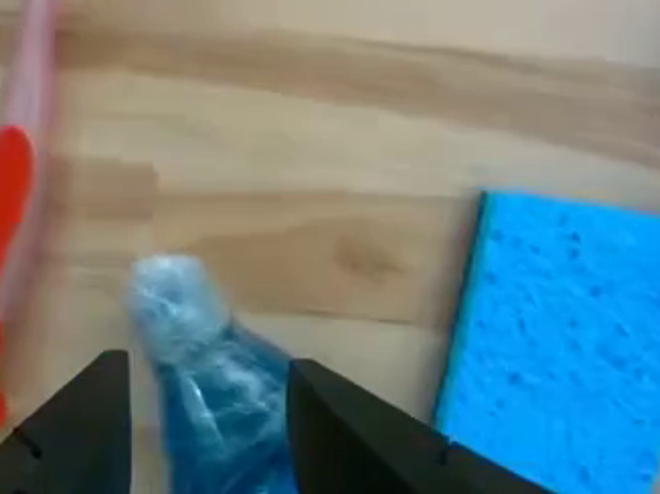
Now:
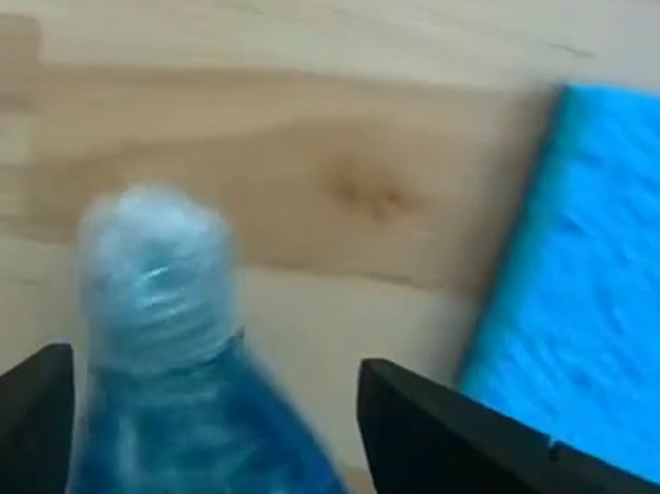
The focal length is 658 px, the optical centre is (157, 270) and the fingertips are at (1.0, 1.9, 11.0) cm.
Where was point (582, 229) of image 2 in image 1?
[498, 279]
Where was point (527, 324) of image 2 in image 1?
[474, 343]
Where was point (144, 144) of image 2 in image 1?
[219, 238]
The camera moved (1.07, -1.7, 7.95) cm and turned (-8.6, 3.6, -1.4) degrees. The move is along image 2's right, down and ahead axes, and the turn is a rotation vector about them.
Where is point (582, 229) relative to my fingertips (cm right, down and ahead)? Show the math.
Match in image 1: (498, 279)
Lens distortion: small
Corrected for the turn = (498, 279) rotated by (8.6, -3.6, 1.4) degrees = (451, 189)
Parallax in x = 451 - 582 = -131 px
Pixels from centre = 451 - 157 = 294 px
Depth = (focal length * move right - pixels from centre * move ahead) / parallax = (658 * 1.07 - 294 * 7.95) / (-131) = (704.06 - 2337.3) / (-131) = -1633.24 / (-131) = 12.5 cm
Right of the camera = (x - centre x) * depth / focal length = (582 - 157) * 12.5 / 658 = 8.1 cm
Down from the camera = (y - centre y) * depth / focal length = (229 - 270) * 12.5 / 658 = -0.8 cm
Offset = (right, down, depth) - fingertips = (8.1, -0.8, 12.5) - (1.0, 1.9, 11.0) = (7.1, -2.7, 1.5) cm
Between the fingers? no
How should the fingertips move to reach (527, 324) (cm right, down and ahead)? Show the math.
Match in image 1: (474, 343)
Lens distortion: small
Corrected for the turn = (474, 343) rotated by (8.6, -3.6, 1.4) degrees = (422, 250)
Parallax in x = 422 - 527 = -105 px
Pixels from centre = 422 - 157 = 265 px
Depth = (focal length * move right - pixels from centre * move ahead) / parallax = (658 * 1.07 - 265 * 7.95) / (-105) = (704.06 - 2106.75) / (-105) = -1402.69 / (-105) = 13.4 cm
Right of the camera = (x - centre x) * depth / focal length = (527 - 157) * 13.4 / 658 = 7.5 cm
Down from the camera = (y - centre y) * depth / focal length = (324 - 270) * 13.4 / 658 = 1.1 cm
Offset = (right, down, depth) - fingertips = (7.5, 1.1, 13.4) - (1.0, 1.9, 11.0) = (6.5, -0.8, 2.4) cm
Between the fingers? no
